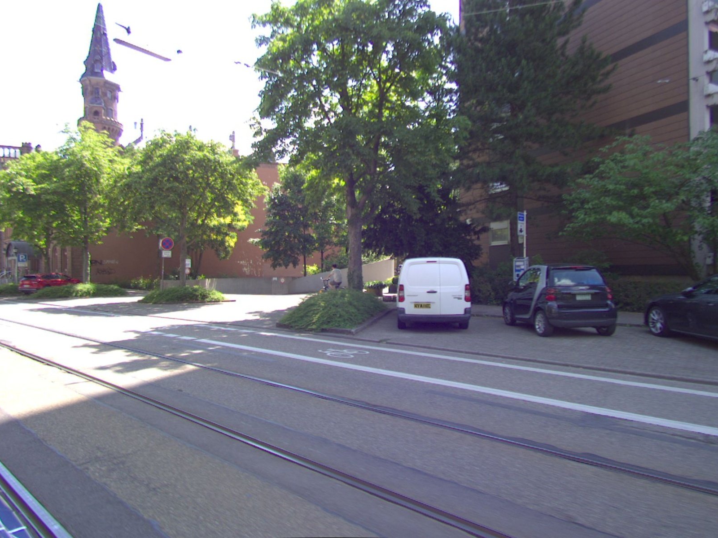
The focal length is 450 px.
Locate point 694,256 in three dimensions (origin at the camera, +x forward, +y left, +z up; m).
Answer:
(13.94, -10.03, 0.35)

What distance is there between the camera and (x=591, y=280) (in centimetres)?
986

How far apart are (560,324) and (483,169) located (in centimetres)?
731

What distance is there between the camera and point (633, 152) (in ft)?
45.8

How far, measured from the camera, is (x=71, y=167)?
2777cm

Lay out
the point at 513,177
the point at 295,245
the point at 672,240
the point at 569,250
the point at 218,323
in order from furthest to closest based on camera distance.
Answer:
the point at 295,245, the point at 569,250, the point at 513,177, the point at 672,240, the point at 218,323

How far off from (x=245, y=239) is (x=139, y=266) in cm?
1023

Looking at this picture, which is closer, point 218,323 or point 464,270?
point 464,270

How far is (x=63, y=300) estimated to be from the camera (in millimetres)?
26181

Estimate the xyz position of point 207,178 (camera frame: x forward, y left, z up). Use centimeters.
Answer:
(2099, 720, 419)

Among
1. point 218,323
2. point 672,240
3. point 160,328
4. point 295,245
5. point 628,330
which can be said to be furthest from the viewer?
point 295,245

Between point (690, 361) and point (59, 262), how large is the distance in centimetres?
4658

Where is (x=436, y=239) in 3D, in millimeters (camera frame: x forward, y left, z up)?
(17218, -2921, 1089)

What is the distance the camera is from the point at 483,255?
62.1ft

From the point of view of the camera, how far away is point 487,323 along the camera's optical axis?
475 inches

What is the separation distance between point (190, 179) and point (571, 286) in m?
16.1

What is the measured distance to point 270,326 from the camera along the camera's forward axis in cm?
1214

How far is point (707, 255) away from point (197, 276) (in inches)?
1324

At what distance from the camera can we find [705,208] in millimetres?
13257

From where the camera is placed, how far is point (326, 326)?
35.5 feet

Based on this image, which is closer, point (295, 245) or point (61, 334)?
point (61, 334)

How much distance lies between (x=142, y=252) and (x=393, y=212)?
31.0 m

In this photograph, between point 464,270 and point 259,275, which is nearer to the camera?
point 464,270
